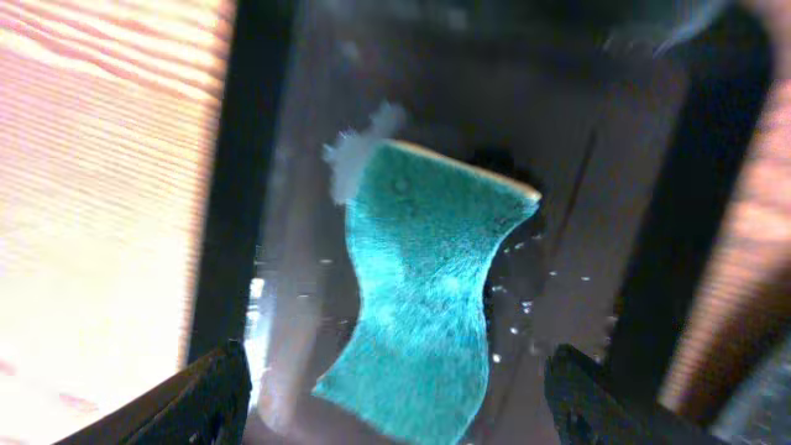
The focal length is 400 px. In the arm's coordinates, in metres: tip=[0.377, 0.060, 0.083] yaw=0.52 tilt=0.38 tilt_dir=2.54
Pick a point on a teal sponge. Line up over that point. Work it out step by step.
Teal sponge: pixel (420, 284)
Where the gripper would land: (423, 291)
Offset right in the image ≈ -0.001 m
Offset up in the image ≈ 0.002 m
Image right, in the arm's axes = (cos(yaw), sin(yaw)) = (cos(0.52), sin(0.52)) = (0.868, 0.497)
Image up, in the arm's axes = (-sin(yaw), cos(yaw)) = (-0.497, 0.868)
Move = offset right × image right + offset up × image up = -0.001 × (0.868, 0.497) + 0.002 × (-0.497, 0.868) = (-0.002, 0.001) m
New position = tip + move = (0.377, 0.060) + (-0.002, 0.001) = (0.375, 0.061) m
Distance to move = √((-0.002)² + 0.001²) = 0.002 m
Lined up already (within 0.02 m)? 0.002 < 0.02, so yes
